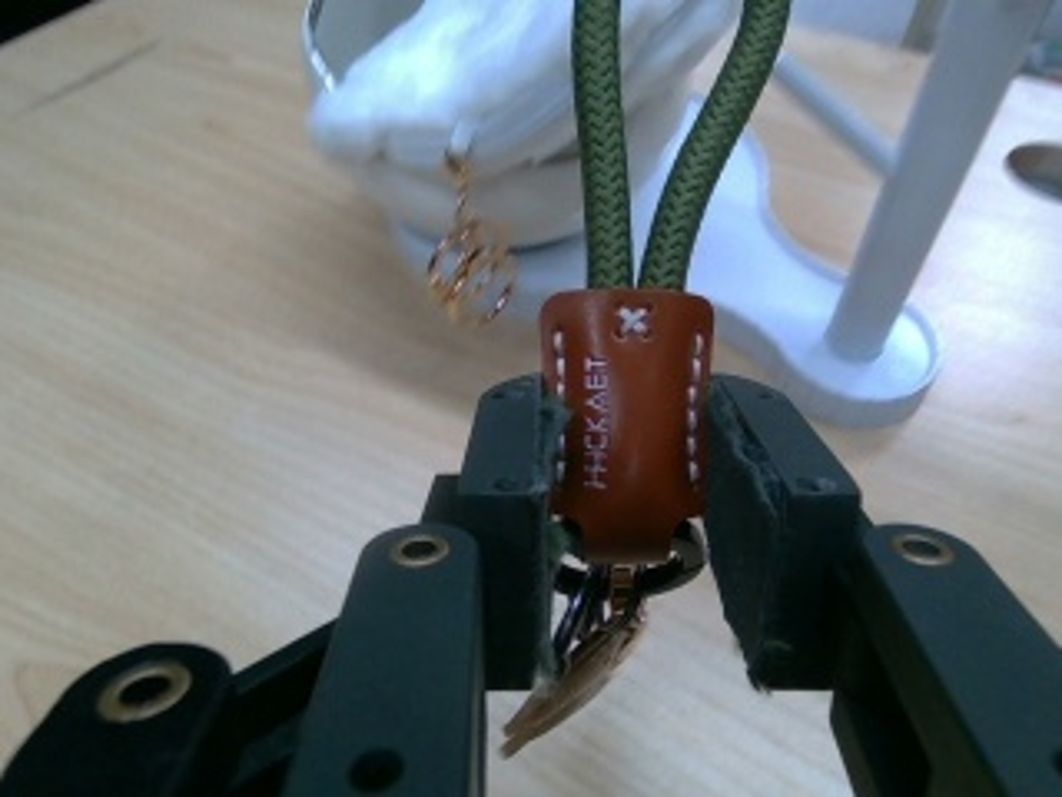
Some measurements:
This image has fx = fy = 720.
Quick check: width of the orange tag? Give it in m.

It measures about 0.017 meters.

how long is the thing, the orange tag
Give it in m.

About 0.034 meters.

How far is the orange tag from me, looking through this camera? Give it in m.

I'd estimate 0.089 meters.

